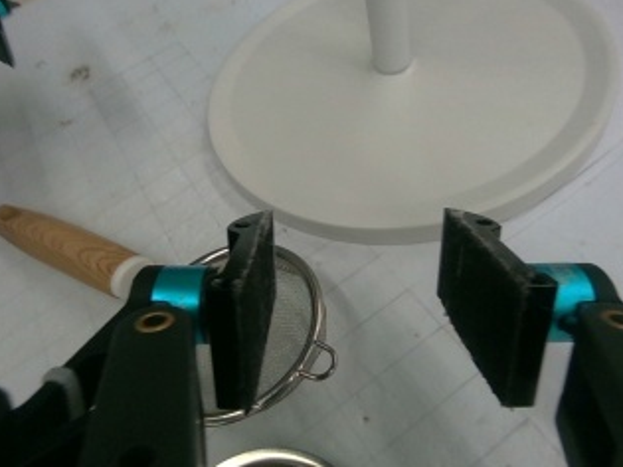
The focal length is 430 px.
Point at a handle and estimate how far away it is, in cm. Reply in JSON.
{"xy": [62, 244], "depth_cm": 19.3}
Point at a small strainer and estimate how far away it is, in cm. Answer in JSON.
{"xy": [295, 345], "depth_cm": 16.4}
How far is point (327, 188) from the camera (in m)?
0.19
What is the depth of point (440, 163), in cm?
18.1
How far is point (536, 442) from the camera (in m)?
0.13
